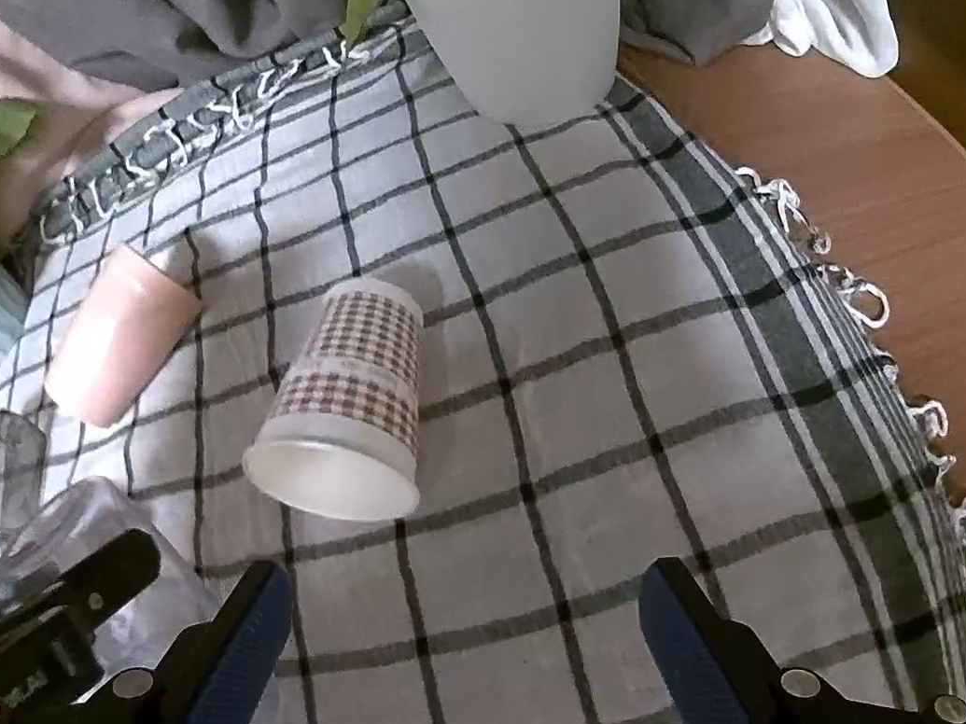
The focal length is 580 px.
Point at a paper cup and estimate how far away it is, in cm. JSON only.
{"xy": [334, 445], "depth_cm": 20.0}
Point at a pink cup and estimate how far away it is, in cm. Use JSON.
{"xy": [132, 315], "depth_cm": 29.8}
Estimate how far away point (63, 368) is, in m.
0.29
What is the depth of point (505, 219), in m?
0.31
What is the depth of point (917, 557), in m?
0.18
